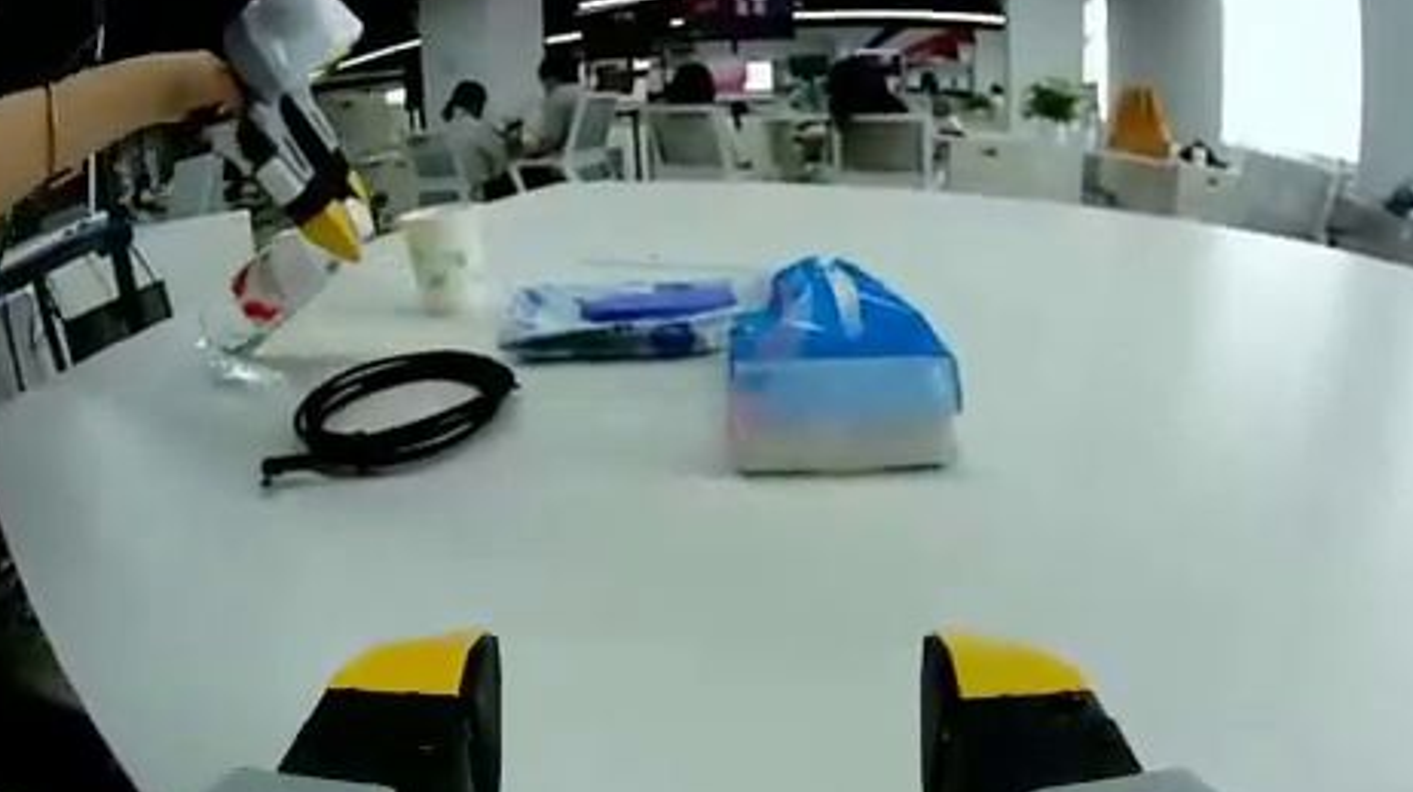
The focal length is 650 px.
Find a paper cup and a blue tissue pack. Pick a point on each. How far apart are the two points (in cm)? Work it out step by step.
Paper cup: at (445, 236), depth ≈ 51.2 cm
Blue tissue pack: at (845, 386), depth ≈ 27.4 cm
Difference in the image plane ≈ 29.7 cm
Depth difference = 51.2 − 27.4 = 23.8 cm
Distance = √(difference in the image plane² + depth difference²) = √(29.7² + 23.8²) = 38.1 cm
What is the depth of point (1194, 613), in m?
0.169
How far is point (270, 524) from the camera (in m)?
0.248
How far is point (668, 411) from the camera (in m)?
0.351
